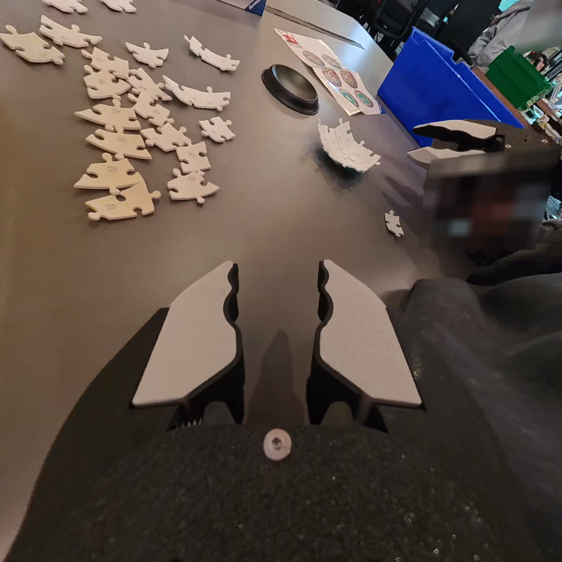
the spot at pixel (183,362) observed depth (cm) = 7.0
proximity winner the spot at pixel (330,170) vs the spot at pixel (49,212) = spot at pixel (49,212)
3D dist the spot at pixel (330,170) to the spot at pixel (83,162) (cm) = 24.4
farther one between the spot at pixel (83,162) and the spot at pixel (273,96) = spot at pixel (273,96)
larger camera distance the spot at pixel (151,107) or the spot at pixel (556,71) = spot at pixel (556,71)
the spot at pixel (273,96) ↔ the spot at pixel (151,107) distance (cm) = 17.3
